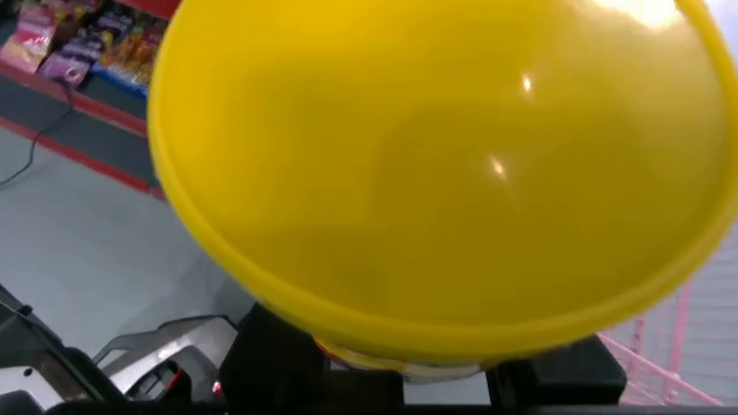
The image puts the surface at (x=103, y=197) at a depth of 4.1 ft.
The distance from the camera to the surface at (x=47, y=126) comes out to 4.2 ft.
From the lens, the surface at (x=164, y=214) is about 4.0 ft away.
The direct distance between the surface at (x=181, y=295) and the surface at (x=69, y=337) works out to 1.1 ft.
